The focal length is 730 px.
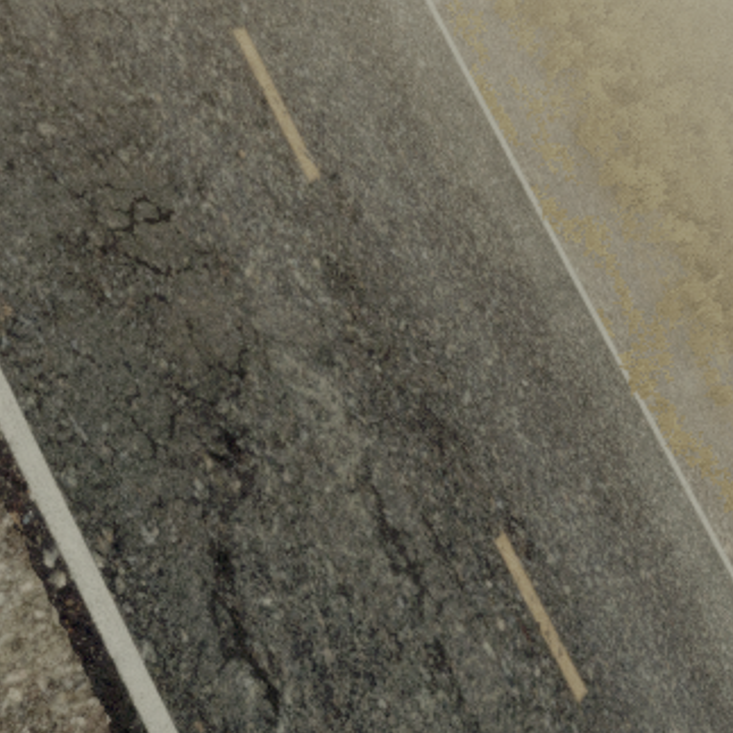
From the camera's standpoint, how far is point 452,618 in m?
7.19

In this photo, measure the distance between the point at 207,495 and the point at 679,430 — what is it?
743 cm

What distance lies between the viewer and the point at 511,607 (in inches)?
303

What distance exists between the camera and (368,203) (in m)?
7.70

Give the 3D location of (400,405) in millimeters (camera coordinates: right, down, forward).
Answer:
(307, 329, 7348)

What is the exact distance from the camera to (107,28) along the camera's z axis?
611cm

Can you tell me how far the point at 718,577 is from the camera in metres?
10.3

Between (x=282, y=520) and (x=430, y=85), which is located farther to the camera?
(x=430, y=85)

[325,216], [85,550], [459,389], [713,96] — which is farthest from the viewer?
[713,96]

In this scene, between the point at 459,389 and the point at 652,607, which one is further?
the point at 652,607

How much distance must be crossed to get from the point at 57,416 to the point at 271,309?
211cm

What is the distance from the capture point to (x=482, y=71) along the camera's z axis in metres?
10.2

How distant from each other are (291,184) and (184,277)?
5.35 feet

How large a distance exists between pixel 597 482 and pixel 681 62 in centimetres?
904

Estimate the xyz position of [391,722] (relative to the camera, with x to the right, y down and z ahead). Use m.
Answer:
(0.17, 2.88, 6.57)

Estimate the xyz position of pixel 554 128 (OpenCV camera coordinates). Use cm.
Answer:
(287, -371, 1100)

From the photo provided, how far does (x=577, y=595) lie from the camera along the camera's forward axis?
8.34 metres

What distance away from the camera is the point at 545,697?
25.3 feet

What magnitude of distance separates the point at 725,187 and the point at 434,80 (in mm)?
8409

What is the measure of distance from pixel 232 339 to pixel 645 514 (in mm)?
5945

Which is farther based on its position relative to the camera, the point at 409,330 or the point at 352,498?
the point at 409,330

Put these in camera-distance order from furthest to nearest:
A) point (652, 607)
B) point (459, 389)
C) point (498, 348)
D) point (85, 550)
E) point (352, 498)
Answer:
point (652, 607)
point (498, 348)
point (459, 389)
point (352, 498)
point (85, 550)

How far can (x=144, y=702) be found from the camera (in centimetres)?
540
